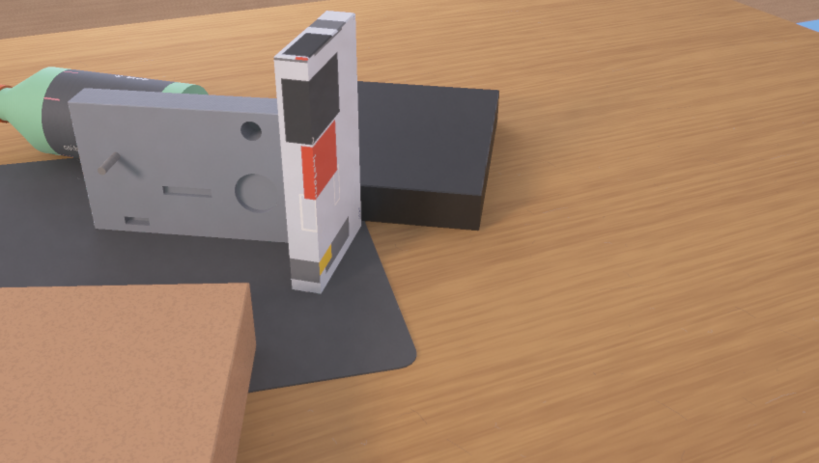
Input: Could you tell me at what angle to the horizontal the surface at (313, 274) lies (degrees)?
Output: ~90 degrees.
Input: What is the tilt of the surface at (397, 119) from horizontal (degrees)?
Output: ~0 degrees.
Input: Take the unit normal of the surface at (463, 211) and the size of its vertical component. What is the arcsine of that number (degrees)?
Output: ~0 degrees.
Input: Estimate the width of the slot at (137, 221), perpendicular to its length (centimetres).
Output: ~0.6 cm.
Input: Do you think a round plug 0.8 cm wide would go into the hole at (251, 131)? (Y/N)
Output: Y.
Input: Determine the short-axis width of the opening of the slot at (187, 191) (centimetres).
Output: ~0.6 cm.
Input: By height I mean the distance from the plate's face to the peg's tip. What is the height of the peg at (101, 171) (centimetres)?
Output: ~2.2 cm.
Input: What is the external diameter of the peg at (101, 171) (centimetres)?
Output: ~0.5 cm.
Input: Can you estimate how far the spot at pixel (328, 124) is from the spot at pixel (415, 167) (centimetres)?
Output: ~12.4 cm.
